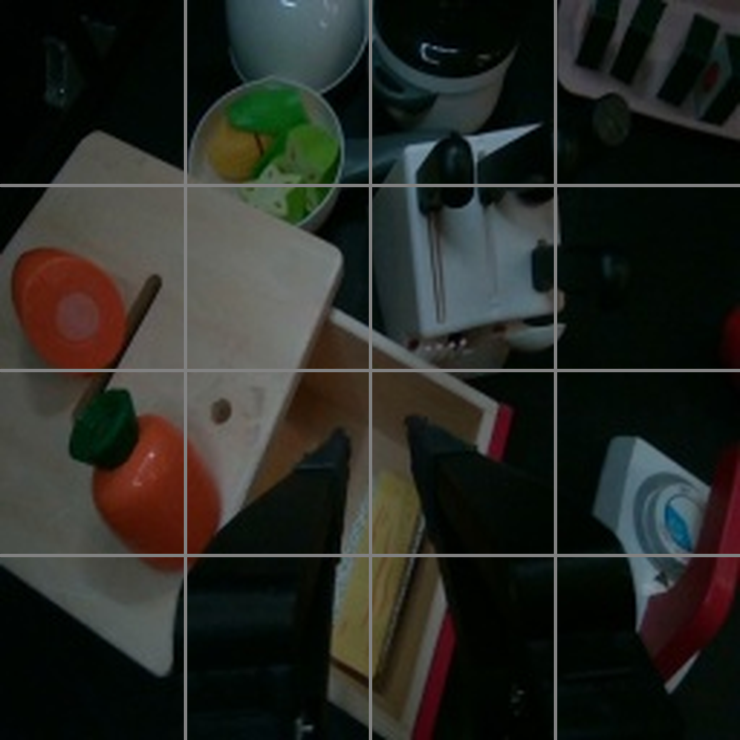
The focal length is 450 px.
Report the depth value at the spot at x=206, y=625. 70 millimetres
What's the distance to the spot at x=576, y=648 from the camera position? 71 millimetres
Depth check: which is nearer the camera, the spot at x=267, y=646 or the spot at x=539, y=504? the spot at x=267, y=646
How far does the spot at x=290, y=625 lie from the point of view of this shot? 70 millimetres
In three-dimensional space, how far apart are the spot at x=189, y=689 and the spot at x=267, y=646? 13 millimetres
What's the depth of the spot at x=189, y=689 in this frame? 69 millimetres
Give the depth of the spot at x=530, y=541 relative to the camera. 79 millimetres
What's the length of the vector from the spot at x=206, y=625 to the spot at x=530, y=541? 55 millimetres
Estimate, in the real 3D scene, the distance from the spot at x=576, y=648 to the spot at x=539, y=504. 23 millimetres
